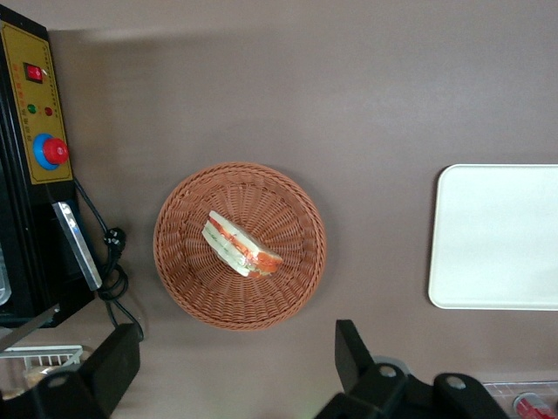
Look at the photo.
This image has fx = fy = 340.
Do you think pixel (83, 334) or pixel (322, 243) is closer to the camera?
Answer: pixel (322, 243)
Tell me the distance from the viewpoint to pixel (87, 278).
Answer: 0.533m
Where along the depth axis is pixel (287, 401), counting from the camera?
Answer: 0.683m
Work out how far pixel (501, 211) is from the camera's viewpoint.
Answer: 0.595m
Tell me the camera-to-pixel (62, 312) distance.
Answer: 0.550m
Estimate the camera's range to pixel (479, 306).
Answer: 0.627m
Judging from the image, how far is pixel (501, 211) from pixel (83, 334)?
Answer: 0.830m
